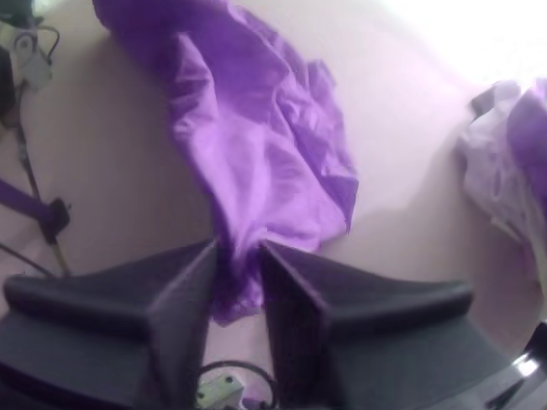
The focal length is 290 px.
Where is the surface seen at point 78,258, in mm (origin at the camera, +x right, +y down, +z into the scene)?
(-249, 78, 310)

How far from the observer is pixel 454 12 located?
1.461 ft

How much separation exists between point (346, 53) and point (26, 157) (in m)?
0.56

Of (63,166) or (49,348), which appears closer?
(49,348)

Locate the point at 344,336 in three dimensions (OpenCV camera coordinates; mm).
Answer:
(12, 22, 44)

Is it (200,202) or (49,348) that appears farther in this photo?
(200,202)

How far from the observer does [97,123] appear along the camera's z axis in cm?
36.6

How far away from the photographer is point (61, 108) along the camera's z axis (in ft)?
1.24

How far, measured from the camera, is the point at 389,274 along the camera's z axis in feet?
1.01

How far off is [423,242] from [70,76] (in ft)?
2.07

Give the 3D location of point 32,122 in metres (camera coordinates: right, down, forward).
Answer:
(-0.437, -0.139, 0.373)

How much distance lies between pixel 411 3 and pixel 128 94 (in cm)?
58.2

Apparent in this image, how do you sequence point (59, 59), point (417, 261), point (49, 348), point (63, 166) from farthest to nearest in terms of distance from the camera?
1. point (59, 59)
2. point (63, 166)
3. point (417, 261)
4. point (49, 348)

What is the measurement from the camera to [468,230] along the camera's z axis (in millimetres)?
318

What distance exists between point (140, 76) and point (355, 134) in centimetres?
33.7

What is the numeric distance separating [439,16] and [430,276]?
20.35 inches

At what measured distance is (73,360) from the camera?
0.107ft

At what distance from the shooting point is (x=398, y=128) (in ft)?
1.18

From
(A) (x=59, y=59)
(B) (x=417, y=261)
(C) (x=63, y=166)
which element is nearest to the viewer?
(B) (x=417, y=261)

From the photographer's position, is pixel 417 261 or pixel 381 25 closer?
pixel 417 261

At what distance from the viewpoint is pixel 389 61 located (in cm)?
39.3

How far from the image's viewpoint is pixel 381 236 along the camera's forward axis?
0.32m

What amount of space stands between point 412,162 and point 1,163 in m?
0.68
